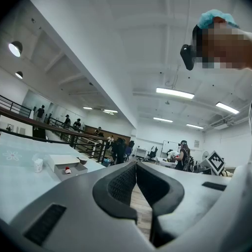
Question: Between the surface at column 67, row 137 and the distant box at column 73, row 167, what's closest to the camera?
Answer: The distant box at column 73, row 167

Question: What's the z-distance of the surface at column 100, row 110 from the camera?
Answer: 20.4 ft

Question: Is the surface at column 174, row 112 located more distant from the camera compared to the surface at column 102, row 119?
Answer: No

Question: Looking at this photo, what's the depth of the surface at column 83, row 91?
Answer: 15.7 ft

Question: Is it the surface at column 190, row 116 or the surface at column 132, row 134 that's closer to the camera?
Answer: The surface at column 190, row 116

